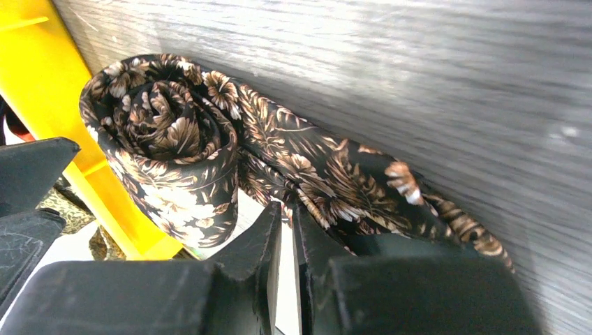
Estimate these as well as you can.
closest between the surface at (143, 169) and the surface at (493, 112): the surface at (493, 112)
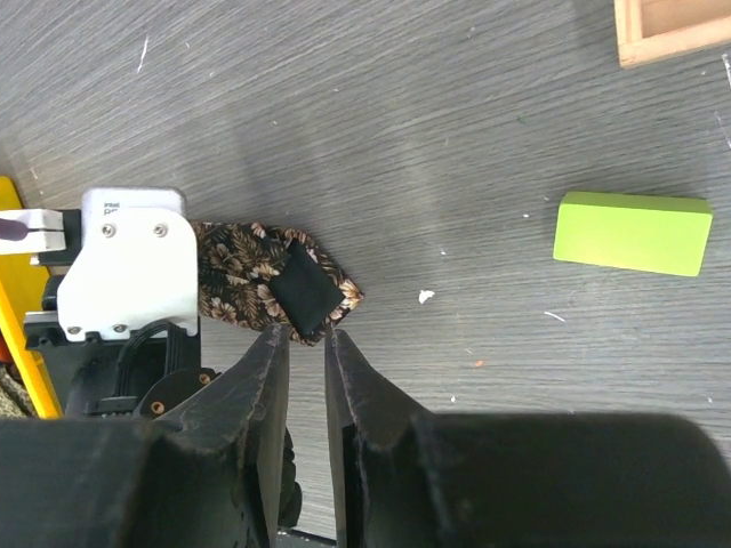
closest between the surface at (319, 137) and the surface at (533, 212): the surface at (533, 212)
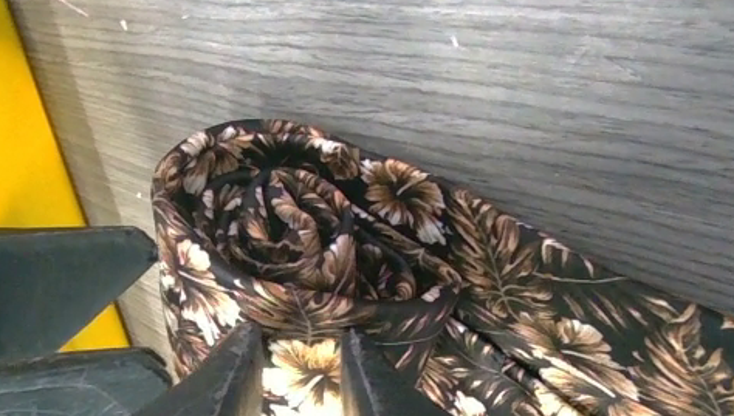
closest between the surface at (260, 0) and the surface at (482, 183): the surface at (482, 183)
